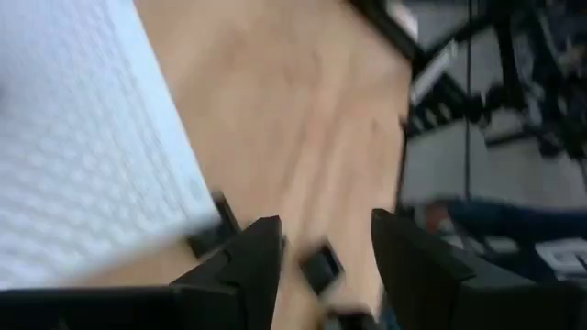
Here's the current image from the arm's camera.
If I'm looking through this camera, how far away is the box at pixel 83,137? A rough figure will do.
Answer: The z-distance from the camera to the box at pixel 83,137 is 8 inches.
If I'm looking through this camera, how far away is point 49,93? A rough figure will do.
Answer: The z-distance from the camera to point 49,93 is 8 inches.
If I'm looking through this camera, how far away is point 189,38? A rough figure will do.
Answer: The z-distance from the camera to point 189,38 is 16 inches.
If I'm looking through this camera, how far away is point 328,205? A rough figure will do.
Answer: The z-distance from the camera to point 328,205 is 19 inches.
